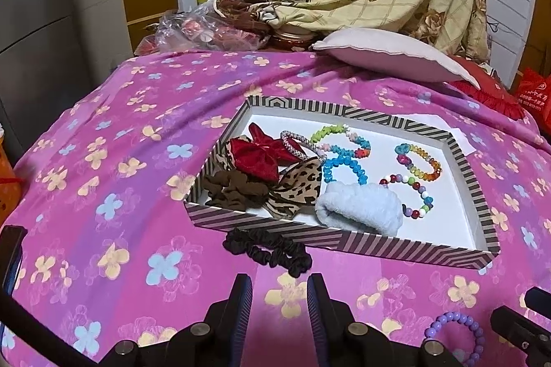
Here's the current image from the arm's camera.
1. If each had a box made to fit it snugly and you swapped their boxes, which would not fit in its new box, the pale pillow at (391, 53) or the black ruffled scrunchie at (290, 254)? Format: JSON
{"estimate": "the pale pillow"}
2. When sorting by increasing size, is it an error if the black ruffled scrunchie at (290, 254) comes earlier than the pale pillow at (391, 53)? Format: JSON
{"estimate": "no"}
